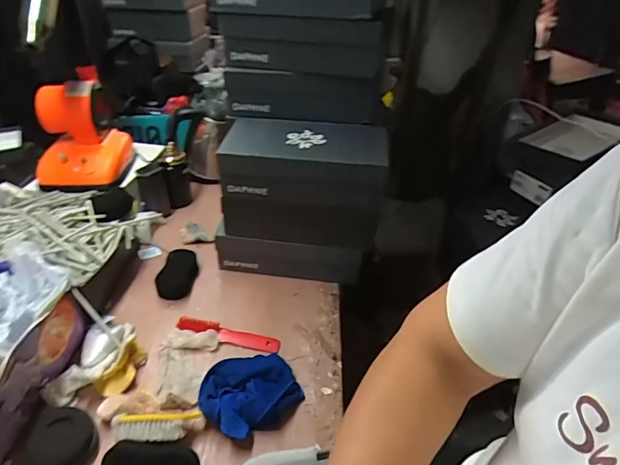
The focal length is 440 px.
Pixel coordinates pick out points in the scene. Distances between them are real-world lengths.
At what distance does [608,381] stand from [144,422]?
557 millimetres

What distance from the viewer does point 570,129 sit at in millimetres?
1177

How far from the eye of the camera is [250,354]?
0.754 meters

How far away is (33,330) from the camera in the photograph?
23.15 inches

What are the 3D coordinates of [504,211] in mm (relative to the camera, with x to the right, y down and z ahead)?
(507, -56, 1214)

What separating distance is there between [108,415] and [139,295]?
255 mm

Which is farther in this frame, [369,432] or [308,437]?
[308,437]

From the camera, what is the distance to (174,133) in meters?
1.069

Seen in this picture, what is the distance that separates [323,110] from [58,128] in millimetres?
577

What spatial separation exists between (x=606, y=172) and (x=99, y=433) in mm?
668

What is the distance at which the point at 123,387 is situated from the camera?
661 millimetres

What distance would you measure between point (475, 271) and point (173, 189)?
86.4 cm

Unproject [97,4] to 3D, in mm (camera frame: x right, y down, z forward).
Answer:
(-634, -683, 1270)

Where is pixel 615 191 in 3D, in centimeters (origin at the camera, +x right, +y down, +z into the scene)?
(15.6, -2.1, 24.2)

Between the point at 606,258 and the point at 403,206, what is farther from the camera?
the point at 403,206

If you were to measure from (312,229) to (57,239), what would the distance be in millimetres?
487

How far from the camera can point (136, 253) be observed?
911mm

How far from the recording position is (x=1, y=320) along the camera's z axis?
615 mm

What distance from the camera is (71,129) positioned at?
35.86 inches

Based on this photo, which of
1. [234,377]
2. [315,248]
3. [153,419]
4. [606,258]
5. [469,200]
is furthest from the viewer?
[469,200]

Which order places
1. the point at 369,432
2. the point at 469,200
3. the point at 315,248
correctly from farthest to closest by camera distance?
the point at 469,200 > the point at 315,248 > the point at 369,432

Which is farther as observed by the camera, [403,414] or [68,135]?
[68,135]

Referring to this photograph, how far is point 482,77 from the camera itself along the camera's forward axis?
4.095ft
